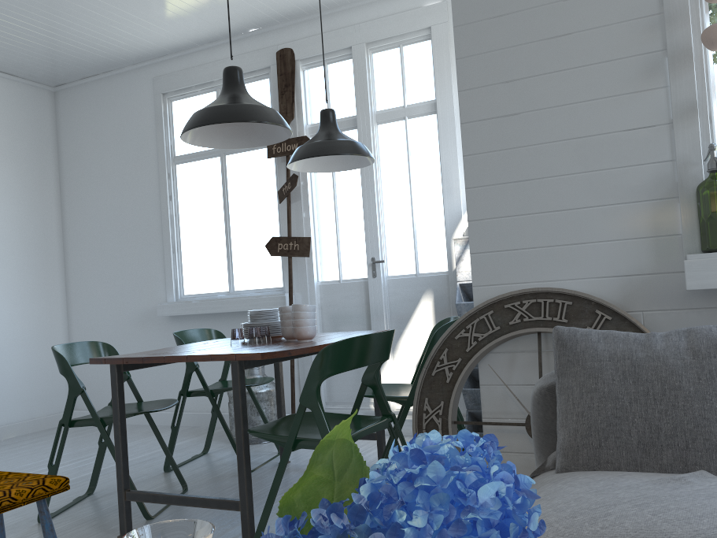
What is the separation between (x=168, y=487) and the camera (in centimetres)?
448

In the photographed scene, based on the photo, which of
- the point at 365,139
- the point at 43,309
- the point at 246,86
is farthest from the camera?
the point at 43,309

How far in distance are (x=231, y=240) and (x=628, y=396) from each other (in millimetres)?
4921

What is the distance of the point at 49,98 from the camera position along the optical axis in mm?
7567

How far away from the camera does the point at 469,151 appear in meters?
3.17

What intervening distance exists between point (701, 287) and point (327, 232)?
394 cm

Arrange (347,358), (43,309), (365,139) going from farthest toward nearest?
(43,309) → (365,139) → (347,358)

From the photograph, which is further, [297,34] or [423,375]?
[297,34]

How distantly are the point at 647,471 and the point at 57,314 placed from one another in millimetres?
6671

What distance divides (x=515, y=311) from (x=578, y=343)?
0.59m

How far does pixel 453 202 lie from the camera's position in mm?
5635

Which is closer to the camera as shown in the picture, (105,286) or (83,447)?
(83,447)

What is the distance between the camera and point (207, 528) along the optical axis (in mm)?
763

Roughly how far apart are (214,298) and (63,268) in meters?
2.04

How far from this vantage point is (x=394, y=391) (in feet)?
13.8

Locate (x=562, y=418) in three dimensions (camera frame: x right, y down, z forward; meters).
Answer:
(0.69, 0.51, 2.38)

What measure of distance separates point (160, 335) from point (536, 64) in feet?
16.6

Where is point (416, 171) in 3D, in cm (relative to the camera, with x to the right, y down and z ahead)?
(49, -82, 586)

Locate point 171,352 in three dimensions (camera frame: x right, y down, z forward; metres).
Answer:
(-1.01, 0.45, 3.76)

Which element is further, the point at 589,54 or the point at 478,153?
the point at 478,153

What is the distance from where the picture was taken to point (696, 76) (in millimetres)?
2798

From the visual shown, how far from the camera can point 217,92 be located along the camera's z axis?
6.73 m

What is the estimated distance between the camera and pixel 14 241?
7.02 metres
